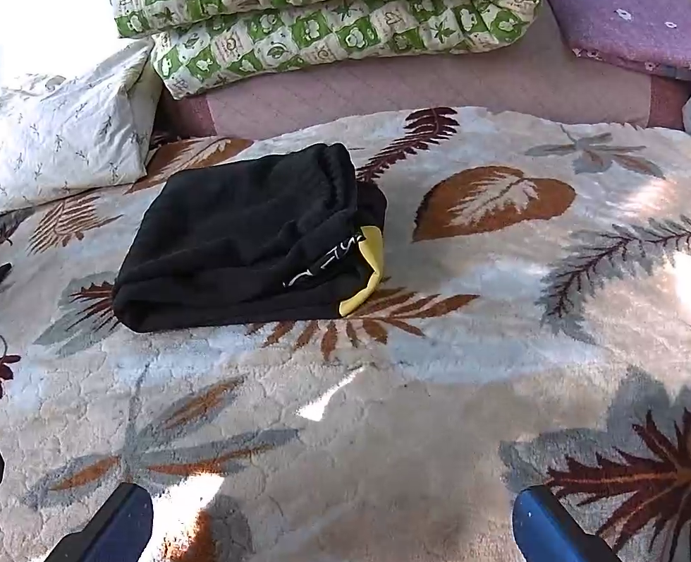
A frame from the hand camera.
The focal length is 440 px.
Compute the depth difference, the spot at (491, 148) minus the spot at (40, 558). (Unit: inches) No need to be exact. around 12 inches
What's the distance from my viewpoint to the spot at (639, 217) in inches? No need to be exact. around 13 inches
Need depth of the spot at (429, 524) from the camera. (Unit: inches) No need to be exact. around 6 inches
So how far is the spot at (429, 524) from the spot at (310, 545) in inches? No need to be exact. around 2 inches
